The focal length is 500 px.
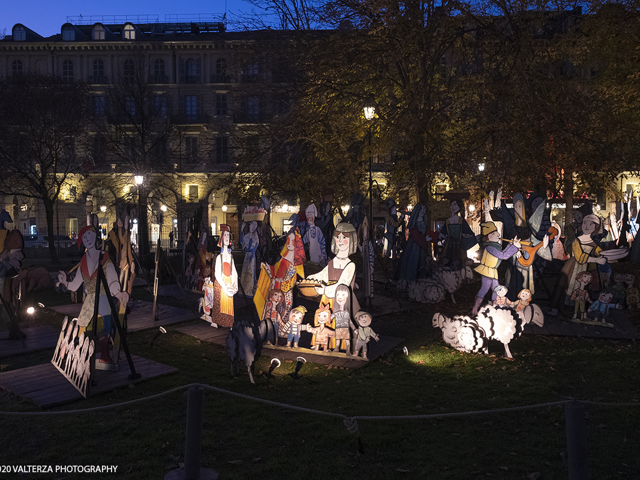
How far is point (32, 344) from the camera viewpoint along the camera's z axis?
361 inches

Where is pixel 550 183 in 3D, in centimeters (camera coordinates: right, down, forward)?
(830, -203, 1768)

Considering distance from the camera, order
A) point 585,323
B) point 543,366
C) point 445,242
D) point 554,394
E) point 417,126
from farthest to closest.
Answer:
1. point 445,242
2. point 417,126
3. point 585,323
4. point 543,366
5. point 554,394

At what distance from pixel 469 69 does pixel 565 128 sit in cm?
948

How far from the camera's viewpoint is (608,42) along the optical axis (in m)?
15.5

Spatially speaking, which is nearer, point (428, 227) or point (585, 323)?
point (585, 323)

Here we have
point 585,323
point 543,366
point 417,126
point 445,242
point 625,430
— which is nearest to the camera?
point 625,430

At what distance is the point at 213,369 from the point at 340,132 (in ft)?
35.1

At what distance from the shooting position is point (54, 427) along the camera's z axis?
555 centimetres

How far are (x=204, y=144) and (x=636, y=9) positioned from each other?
18.1 metres

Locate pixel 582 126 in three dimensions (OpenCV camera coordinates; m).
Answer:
(6.47, -2.80, 12.10)

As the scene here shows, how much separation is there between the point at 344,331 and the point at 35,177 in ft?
70.8

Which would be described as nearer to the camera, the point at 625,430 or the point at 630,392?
the point at 625,430

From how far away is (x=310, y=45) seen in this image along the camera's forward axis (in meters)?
17.1

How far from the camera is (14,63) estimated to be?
156 ft

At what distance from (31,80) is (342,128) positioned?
635 inches

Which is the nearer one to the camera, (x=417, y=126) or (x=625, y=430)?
(x=625, y=430)

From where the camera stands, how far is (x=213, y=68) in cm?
4679

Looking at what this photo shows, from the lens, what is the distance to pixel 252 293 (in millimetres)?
10531

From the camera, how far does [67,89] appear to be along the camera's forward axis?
23.8 metres

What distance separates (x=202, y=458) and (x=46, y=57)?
52.6m

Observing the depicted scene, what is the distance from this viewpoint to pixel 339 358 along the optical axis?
315 inches

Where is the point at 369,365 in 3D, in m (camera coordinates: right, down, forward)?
(0.79, 1.97, 7.84)
